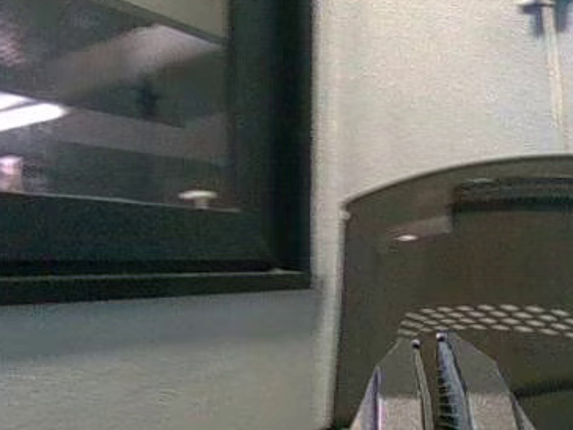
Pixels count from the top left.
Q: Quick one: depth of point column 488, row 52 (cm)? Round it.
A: 76 cm
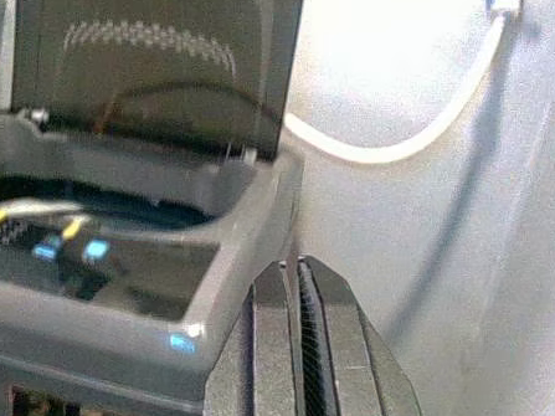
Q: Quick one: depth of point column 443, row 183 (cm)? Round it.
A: 82 cm
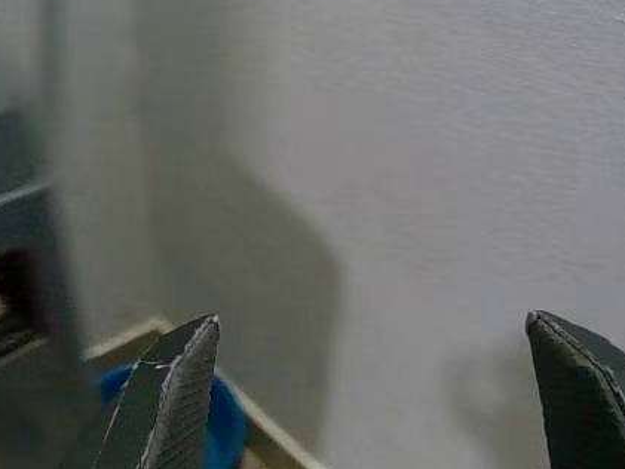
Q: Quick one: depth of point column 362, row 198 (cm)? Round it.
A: 58 cm
